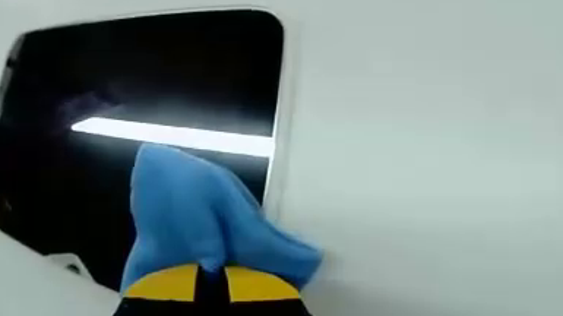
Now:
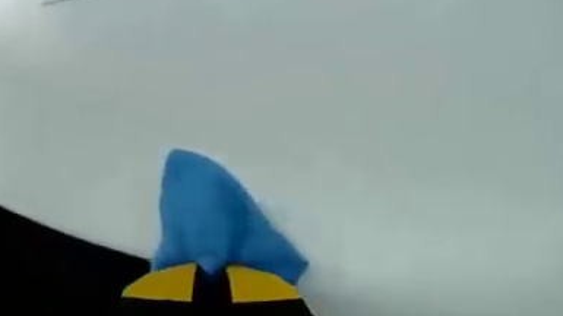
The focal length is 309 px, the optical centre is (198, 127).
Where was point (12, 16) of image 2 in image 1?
out of view
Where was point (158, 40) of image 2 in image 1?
out of view
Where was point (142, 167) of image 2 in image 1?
out of view
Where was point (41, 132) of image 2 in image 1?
out of view
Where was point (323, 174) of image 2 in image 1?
out of view
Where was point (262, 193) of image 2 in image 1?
out of view
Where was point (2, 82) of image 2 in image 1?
out of view
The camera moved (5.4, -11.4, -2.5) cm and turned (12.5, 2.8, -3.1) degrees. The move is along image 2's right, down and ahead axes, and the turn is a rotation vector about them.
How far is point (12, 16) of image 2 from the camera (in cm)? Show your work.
Same point in image 1: out of view, so can't triangulate
Estimated depth: about 44.1 cm
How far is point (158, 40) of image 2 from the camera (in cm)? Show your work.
Same point in image 1: out of view, so can't triangulate
Estimated depth: about 28.7 cm
